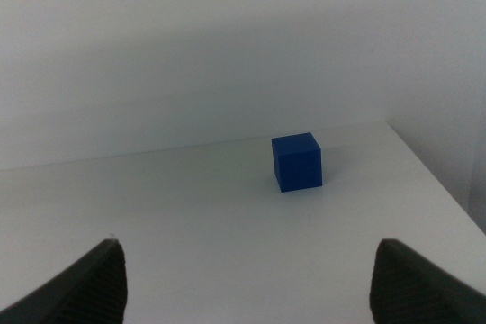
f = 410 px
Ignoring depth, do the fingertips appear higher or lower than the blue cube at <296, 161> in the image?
Lower.
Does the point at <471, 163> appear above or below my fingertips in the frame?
Above.
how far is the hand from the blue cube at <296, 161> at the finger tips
Approx. 14.2 in.
